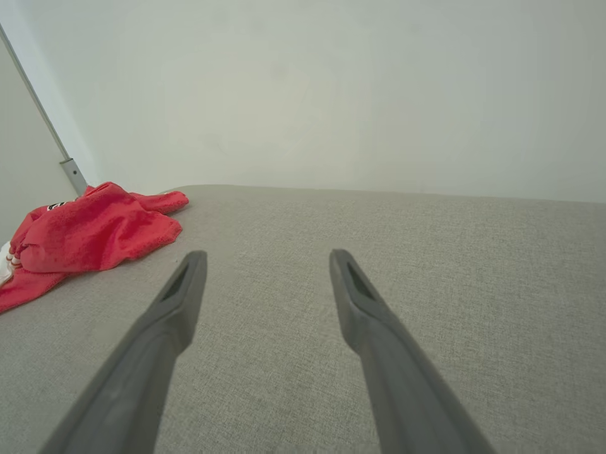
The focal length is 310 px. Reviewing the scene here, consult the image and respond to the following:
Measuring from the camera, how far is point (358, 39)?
0.459 meters

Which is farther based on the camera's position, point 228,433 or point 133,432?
point 228,433

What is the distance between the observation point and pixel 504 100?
1.383 feet

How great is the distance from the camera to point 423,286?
23.7 cm

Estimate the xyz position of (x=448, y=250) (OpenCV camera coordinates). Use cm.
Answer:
(12.2, 1.9, 27.0)

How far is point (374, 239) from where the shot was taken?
0.979ft

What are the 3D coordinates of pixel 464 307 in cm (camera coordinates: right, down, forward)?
(10.8, 5.4, 21.6)

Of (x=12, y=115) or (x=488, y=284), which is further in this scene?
(x=12, y=115)

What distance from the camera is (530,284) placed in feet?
0.736

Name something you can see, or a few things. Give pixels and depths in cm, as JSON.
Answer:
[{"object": "garment", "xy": [83, 239], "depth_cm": 31.5}]

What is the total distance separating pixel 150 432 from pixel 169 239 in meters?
0.322

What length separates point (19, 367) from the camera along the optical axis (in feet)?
0.816

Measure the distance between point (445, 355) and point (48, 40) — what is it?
1.116 meters

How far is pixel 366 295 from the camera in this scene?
0.089 meters

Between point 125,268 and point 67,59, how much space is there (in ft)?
2.577

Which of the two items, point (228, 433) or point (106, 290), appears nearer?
point (228, 433)

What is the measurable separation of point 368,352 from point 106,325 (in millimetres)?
274

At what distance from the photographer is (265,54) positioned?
0.533 meters
